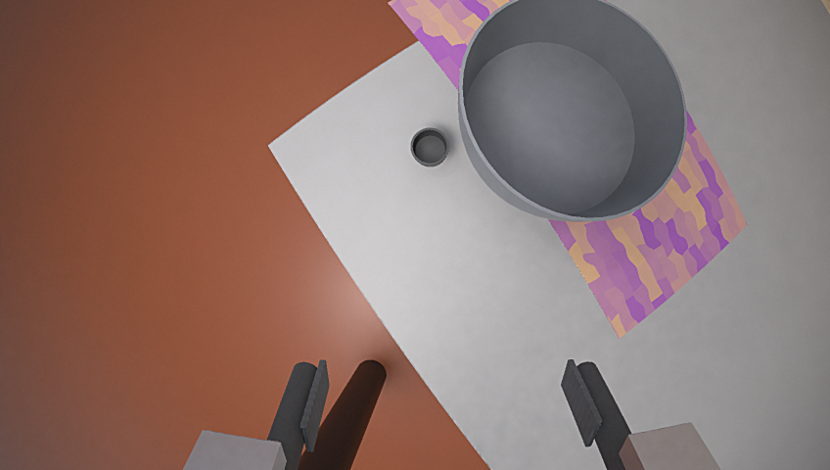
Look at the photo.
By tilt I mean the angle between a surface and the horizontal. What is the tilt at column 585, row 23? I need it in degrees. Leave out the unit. 87
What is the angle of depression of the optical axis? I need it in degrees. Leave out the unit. 86
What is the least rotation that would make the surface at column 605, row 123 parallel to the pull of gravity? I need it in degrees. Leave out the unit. 90
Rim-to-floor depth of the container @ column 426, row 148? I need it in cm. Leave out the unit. 1.7
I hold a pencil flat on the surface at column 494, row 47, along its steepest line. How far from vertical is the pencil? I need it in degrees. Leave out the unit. 6
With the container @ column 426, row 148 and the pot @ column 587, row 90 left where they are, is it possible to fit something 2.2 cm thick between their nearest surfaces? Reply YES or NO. NO
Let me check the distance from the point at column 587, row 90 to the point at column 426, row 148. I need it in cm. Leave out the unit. 17.6
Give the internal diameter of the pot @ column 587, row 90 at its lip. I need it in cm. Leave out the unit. 18.9
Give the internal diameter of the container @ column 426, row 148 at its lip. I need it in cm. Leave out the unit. 3.1
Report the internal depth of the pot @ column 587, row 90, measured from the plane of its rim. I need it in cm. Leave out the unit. 8.8
